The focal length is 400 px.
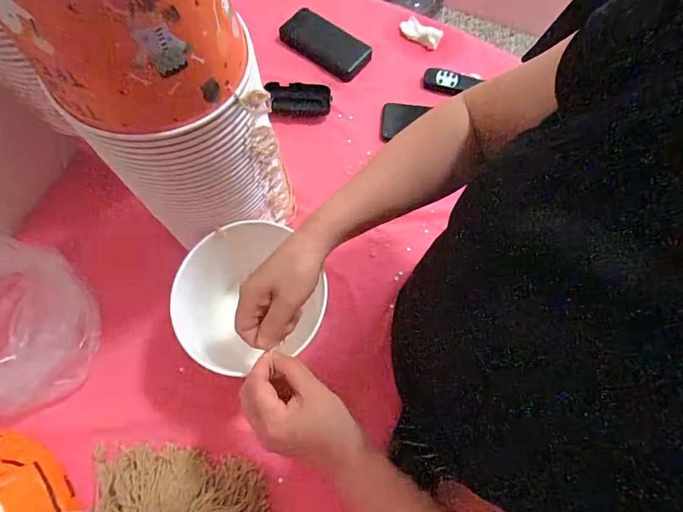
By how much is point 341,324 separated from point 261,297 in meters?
0.200

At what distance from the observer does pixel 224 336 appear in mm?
473

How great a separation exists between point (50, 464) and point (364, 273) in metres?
0.434

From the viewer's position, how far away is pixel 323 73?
2.228 feet

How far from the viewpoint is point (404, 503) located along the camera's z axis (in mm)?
379

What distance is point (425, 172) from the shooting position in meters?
0.385

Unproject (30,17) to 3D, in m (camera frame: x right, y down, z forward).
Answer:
(-0.171, -0.131, 0.221)

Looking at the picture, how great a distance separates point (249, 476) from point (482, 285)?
13.78 inches

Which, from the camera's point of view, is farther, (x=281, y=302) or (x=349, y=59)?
(x=349, y=59)

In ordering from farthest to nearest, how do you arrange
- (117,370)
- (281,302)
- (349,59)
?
(349,59)
(117,370)
(281,302)

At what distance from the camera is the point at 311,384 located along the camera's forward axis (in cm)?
36.4

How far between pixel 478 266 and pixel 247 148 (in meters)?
0.285

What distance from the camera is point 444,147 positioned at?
381 mm

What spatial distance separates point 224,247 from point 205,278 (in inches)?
1.58

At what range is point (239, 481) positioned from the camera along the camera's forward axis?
46.1 centimetres

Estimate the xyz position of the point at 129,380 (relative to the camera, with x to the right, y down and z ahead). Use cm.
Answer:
(-27.2, 15.9, 51.7)

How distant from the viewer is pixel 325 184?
2.026 ft

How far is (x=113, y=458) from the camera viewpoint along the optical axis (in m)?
0.481

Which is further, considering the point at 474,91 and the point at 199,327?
the point at 199,327

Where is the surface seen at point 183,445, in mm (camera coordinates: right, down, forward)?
(-190, 229, 487)

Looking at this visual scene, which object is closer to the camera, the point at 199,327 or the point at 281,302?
the point at 281,302

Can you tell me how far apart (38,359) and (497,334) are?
0.532 m

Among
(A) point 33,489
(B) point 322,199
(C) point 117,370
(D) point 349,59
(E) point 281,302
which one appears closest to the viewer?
(E) point 281,302
